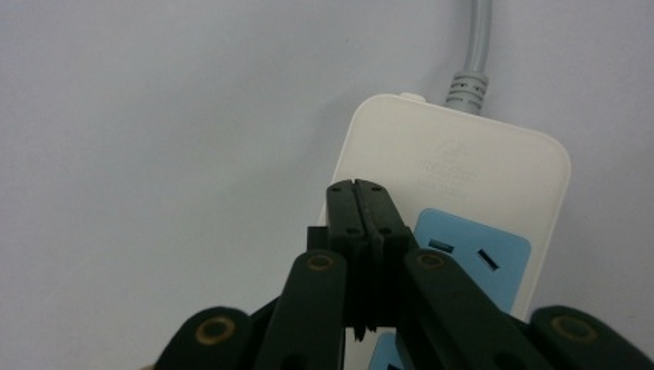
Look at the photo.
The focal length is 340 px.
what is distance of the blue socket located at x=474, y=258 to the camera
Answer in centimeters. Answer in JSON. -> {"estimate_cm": 10.4}
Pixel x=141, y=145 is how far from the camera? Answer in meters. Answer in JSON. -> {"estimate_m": 0.167}
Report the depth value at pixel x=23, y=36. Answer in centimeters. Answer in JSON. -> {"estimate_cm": 18.9}
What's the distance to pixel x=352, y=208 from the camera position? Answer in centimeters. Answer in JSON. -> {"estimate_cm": 8.4}
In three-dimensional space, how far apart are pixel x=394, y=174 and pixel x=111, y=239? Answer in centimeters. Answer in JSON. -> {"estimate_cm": 14.5}
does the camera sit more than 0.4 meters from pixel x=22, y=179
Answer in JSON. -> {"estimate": false}
